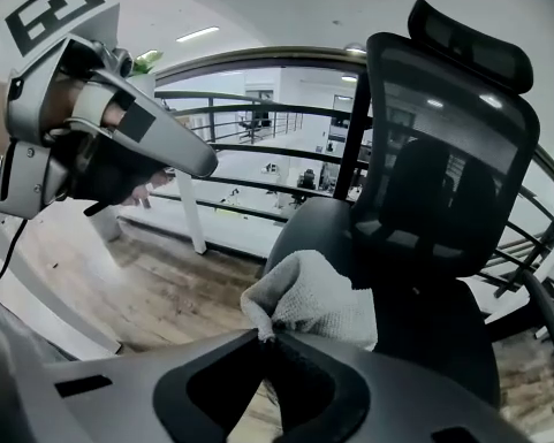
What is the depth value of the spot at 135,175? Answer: Looks like 4.4 in.
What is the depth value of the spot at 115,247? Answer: Looks like 38.9 in.
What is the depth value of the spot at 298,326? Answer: Looks like 3.8 in.
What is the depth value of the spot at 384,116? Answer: Looks like 13.1 in.
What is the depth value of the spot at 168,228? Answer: Looks like 42.8 in.
